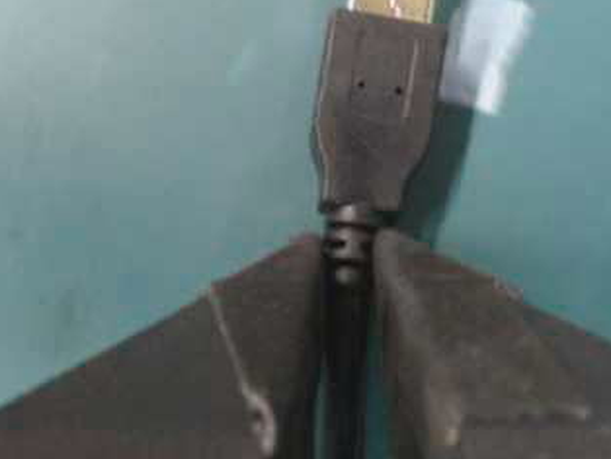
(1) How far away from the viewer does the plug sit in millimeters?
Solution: 160
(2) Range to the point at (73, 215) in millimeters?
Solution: 159
